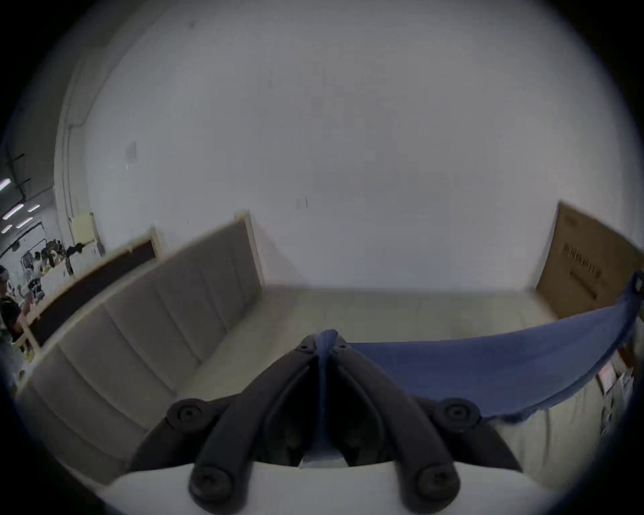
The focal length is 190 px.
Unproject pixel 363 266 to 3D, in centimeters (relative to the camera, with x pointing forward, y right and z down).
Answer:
(78.7, 17.2, 3.2)

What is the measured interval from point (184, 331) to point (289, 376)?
58.5 centimetres

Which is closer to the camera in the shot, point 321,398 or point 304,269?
point 321,398

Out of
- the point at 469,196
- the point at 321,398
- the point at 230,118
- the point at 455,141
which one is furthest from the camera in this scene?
the point at 230,118

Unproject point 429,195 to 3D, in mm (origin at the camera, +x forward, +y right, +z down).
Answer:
(601, 390, -230)

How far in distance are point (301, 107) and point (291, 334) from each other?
0.819 meters

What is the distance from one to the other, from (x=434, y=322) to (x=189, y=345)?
813 millimetres

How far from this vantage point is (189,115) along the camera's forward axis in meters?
0.633

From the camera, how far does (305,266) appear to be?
0.855 m

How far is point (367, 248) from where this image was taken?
0.752 meters

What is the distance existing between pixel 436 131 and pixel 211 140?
94.3 cm

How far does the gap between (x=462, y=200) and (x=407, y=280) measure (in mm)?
400

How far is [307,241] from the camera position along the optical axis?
0.801 metres

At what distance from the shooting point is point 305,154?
25.34 inches

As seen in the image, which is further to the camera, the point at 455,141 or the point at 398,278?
the point at 398,278

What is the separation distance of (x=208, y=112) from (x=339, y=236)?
868mm

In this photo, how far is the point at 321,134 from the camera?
1.965 feet

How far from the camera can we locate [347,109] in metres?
0.536

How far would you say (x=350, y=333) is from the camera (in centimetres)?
58.5

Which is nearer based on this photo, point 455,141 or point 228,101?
point 455,141

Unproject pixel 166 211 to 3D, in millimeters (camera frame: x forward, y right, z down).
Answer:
(925, -993, -302)

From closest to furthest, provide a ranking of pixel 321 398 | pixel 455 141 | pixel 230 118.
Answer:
pixel 321 398 → pixel 455 141 → pixel 230 118

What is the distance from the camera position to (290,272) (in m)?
0.890
